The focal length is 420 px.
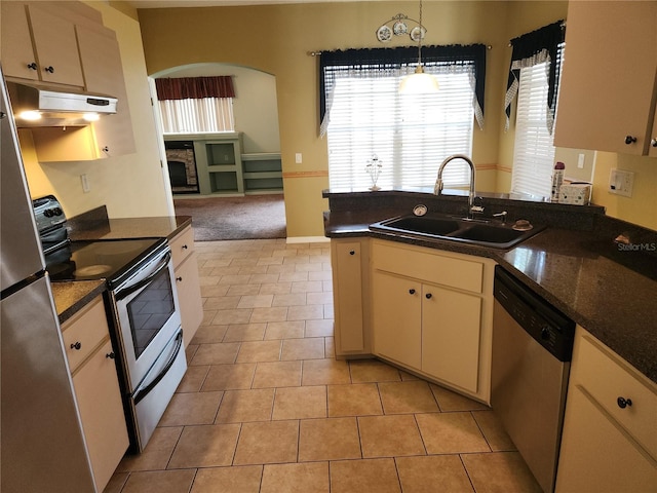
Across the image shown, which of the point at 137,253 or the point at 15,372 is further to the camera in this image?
the point at 137,253

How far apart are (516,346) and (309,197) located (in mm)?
3926

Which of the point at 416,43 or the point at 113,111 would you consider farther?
the point at 416,43

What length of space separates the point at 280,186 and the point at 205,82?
9.01ft

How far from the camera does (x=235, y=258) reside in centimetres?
502

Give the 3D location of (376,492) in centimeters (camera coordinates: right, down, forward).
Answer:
(20, 104, 176)

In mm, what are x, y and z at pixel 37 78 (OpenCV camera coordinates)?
(-1333, -769, 1913)

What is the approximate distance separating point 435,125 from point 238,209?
4145 millimetres

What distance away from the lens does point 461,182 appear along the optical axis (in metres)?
5.54

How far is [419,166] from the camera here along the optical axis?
543cm

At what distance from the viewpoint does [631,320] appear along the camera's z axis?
4.09 ft

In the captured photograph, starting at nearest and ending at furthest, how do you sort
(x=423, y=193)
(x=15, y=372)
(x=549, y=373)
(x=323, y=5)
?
1. (x=15, y=372)
2. (x=549, y=373)
3. (x=423, y=193)
4. (x=323, y=5)

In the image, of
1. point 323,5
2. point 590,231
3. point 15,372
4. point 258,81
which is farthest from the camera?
point 258,81

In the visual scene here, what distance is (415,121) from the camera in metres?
5.25

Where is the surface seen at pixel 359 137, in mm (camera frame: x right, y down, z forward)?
(396, -1381, 5277)

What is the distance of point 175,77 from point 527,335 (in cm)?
942

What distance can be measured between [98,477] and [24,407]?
0.88m

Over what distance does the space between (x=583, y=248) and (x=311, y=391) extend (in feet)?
5.33

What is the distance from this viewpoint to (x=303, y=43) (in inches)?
193

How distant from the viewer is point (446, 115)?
17.2 ft

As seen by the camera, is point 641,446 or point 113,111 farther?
point 113,111

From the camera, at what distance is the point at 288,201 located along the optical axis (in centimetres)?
538

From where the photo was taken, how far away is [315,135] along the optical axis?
17.1ft
